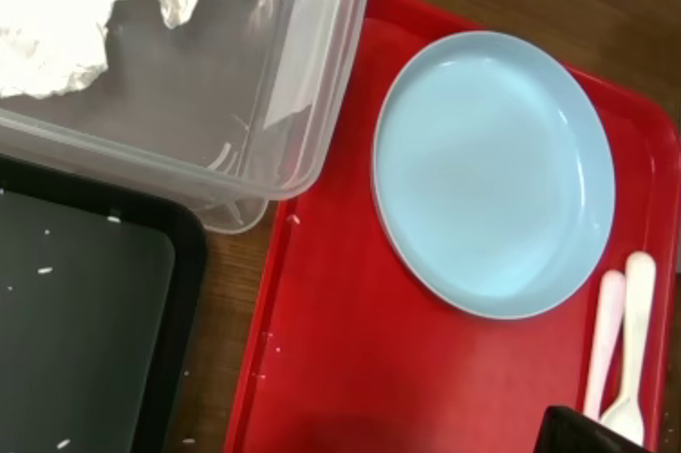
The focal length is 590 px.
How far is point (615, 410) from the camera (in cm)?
39.3
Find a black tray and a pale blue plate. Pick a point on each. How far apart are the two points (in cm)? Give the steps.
Black tray: at (64, 345), depth ≈ 30.2 cm
Pale blue plate: at (494, 175), depth ≈ 39.1 cm
Offset in the image plane ≈ 27.5 cm
Depth offset = 39.1 - 30.2 = 8.9 cm
Distance = sqrt(offset in the image plane^2 + depth offset^2) = sqrt(27.5^2 + 8.9^2) = 28.9 cm
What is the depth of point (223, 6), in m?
0.346
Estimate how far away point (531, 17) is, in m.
0.419
